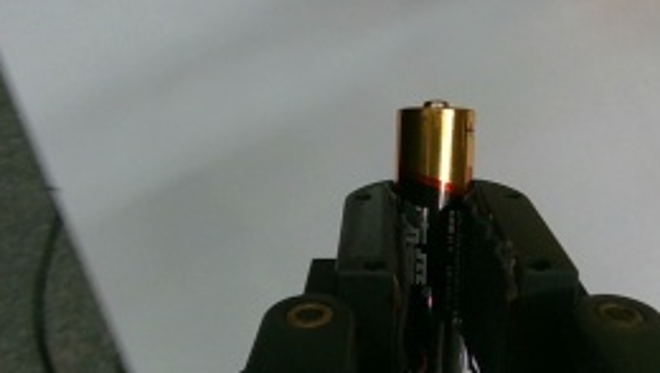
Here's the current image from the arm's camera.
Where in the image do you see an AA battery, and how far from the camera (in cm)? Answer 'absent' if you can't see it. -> (430, 237), 9 cm
